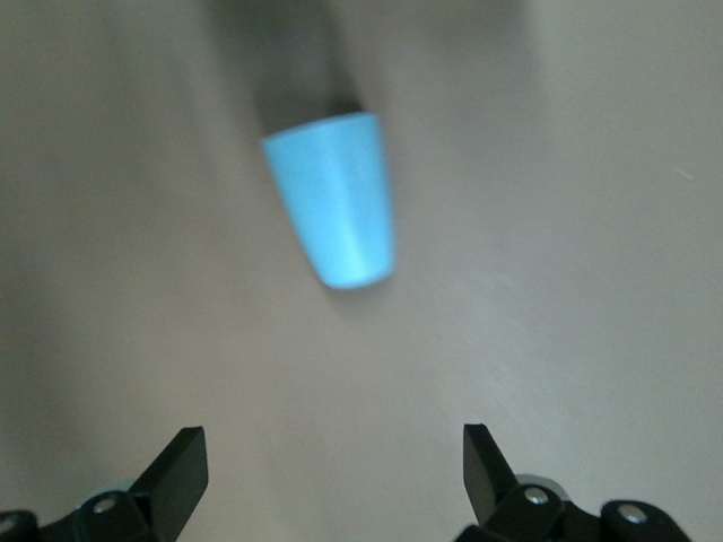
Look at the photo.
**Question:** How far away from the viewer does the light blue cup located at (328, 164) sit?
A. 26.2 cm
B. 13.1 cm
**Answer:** A

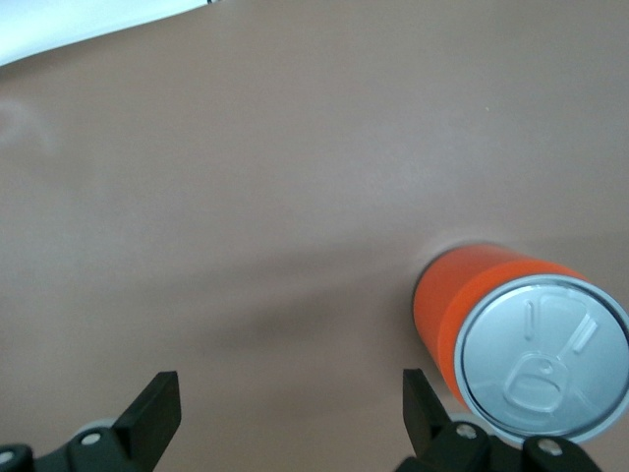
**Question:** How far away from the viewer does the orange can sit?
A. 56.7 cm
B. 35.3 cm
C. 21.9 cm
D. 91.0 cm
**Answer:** B

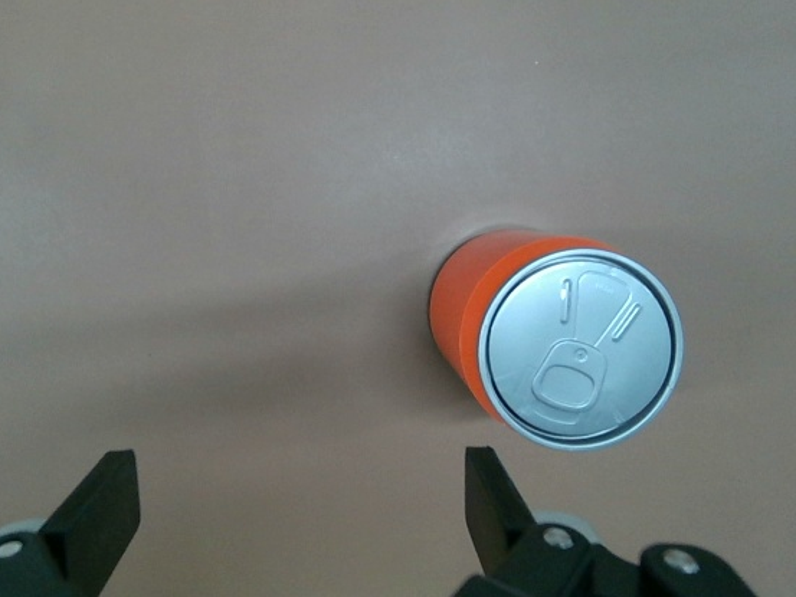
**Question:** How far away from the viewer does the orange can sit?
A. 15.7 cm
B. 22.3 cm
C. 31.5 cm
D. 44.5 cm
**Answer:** D

